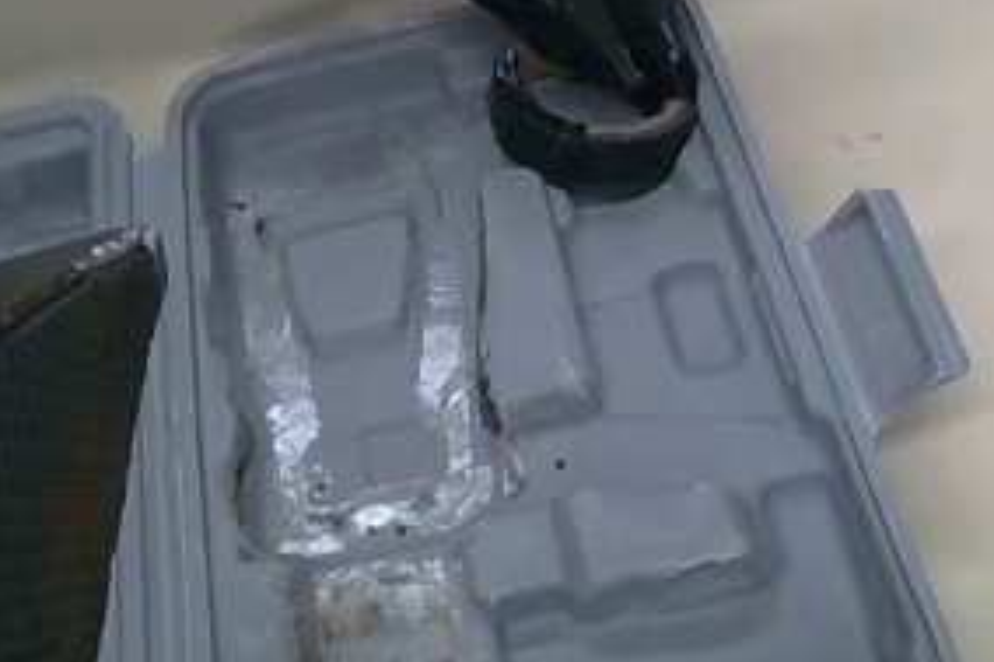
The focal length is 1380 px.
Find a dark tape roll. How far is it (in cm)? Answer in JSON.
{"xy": [596, 159], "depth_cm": 27.9}
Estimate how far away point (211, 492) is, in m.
0.255
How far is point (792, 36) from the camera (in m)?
0.313
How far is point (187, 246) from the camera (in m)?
0.288
